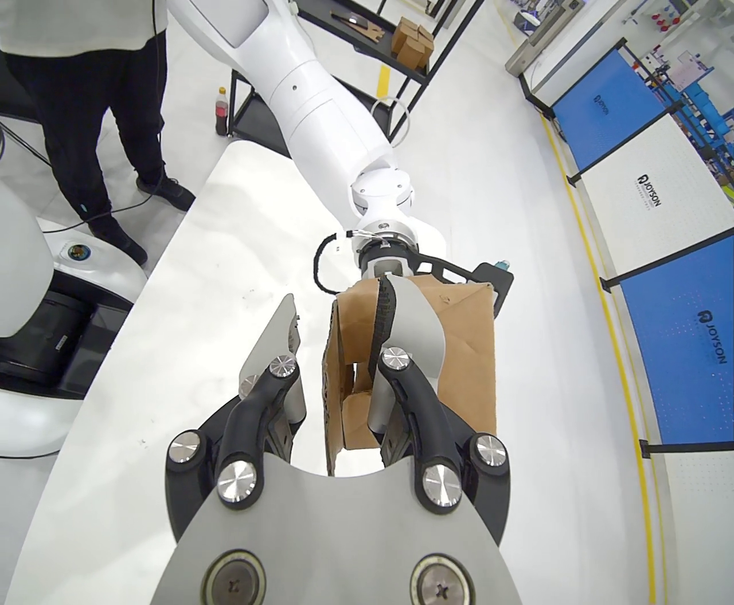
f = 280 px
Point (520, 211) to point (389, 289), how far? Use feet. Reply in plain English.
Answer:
Estimated: 8.9 feet.
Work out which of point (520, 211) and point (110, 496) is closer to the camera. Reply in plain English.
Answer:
Point (110, 496), it seems.
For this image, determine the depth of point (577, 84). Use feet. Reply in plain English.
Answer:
About 9.9 feet.
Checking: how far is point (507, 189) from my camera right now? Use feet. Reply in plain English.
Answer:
Roughly 7.6 feet.
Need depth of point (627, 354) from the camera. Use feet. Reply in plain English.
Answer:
Looks like 7.0 feet.
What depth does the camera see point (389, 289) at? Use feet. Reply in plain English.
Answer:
The camera is 0.4 feet from point (389, 289).
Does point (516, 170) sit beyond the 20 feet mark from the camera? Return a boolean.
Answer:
false
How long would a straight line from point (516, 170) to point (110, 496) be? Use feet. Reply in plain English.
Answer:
Looks like 10.6 feet.
